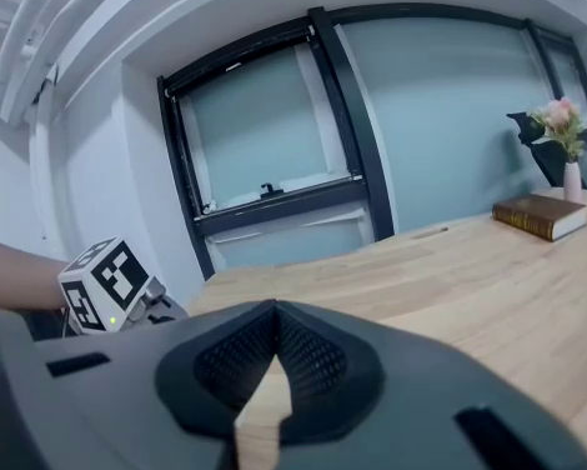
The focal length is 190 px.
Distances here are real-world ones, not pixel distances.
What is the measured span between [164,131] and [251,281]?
876 mm

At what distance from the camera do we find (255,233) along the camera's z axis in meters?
0.920

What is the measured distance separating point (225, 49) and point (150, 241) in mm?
980

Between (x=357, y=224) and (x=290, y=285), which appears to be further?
(x=357, y=224)

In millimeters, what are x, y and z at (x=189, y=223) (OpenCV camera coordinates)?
(-525, -51, 875)

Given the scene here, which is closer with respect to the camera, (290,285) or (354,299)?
(354,299)

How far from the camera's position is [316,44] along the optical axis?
0.600 m

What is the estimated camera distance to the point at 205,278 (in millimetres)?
945

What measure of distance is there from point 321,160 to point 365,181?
0.224 m

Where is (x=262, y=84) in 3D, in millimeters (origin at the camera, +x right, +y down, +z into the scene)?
(-145, -720, 732)

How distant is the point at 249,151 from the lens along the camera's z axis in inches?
32.97

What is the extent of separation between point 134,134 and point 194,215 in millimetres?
476

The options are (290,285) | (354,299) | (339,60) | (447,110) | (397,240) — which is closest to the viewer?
(354,299)

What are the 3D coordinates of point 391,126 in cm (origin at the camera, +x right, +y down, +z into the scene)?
(45.4, -48.0, 72.2)

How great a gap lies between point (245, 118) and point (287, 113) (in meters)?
0.211

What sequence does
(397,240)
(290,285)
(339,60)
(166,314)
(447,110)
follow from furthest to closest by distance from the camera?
(447,110) → (339,60) → (397,240) → (290,285) → (166,314)

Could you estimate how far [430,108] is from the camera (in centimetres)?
66.5

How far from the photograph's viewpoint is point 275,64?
0.694 meters

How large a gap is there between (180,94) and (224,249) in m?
0.866

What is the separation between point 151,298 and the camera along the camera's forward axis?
0.178m

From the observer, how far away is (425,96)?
0.651 metres

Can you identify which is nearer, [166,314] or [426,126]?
[166,314]

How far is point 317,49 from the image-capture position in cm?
61.4
